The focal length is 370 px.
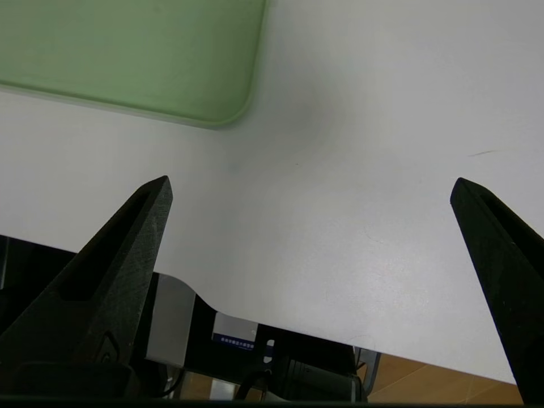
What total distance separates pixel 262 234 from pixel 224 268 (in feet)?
0.157

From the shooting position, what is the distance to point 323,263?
0.328 metres

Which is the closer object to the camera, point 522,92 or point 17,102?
point 522,92

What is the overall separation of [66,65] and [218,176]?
0.582 ft

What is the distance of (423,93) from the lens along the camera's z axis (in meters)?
0.306

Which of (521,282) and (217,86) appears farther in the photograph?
(217,86)

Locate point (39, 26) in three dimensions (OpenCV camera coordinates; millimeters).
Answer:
(-217, -166, 345)

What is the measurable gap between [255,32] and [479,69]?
19.1 cm

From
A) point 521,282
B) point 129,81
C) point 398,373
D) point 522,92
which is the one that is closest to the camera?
point 521,282

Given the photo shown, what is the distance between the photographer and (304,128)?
32.1 cm

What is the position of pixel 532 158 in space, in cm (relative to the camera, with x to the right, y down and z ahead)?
(21.5, -3.8, 29.7)

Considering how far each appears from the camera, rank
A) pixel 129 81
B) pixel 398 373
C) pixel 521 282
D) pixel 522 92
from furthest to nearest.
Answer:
pixel 398 373, pixel 129 81, pixel 522 92, pixel 521 282

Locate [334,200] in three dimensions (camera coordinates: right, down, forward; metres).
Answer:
(0.055, -0.003, 0.322)

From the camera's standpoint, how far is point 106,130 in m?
0.346

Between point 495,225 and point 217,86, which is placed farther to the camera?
point 217,86

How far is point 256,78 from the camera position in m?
0.322

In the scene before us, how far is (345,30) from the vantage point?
31.1 cm

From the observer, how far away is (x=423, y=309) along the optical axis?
1.045ft

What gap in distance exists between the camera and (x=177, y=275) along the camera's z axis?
0.348 metres

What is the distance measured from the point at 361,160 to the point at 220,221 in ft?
0.449

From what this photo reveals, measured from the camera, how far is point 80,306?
0.071 meters

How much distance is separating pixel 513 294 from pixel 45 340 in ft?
0.322

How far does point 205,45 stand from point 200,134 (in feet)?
0.257
